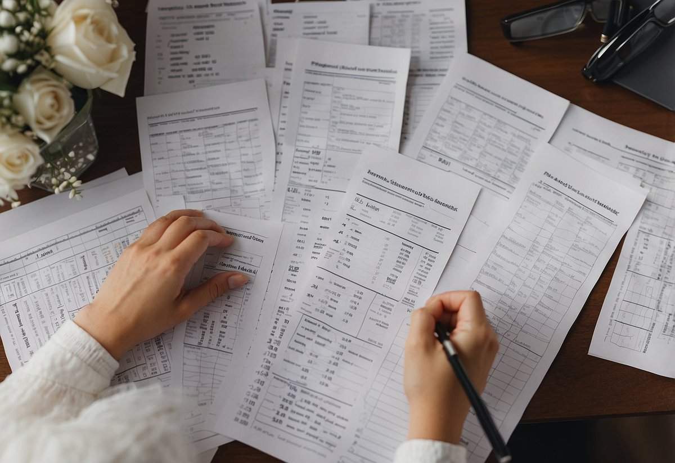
### At what distance from the camera does the printed document at (x=328, y=144) appear? [cm]
Roughly 80.4 cm

### Is the glass vase nearer than 50 cm to the camera or not? Reply YES or NO.
NO

### Give me the depth of pixel (x=307, y=32). [cm]
Roughly 82.8 cm

### What's the z-distance of the overlapping paper sheet at (x=485, y=142) from the camera? [cm]
Roughly 79.9 cm

### What's the straight distance from the printed document at (x=328, y=144) over to pixel (x=307, y=32)? [cm]
Roughly 12.6 cm

### Find the real distance, not the image one, between the baby's breath sprig at (x=63, y=175) and the glass vase at (x=70, y=144). [cm]
Roughly 3.7 cm

### Camera-to-pixel (x=508, y=381) range? [cm]
Roughly 74.8 cm

### What's the distance from my viewpoint to the baby's breath sprig at (x=63, y=175)? [cm]
Roughly 72.9 cm

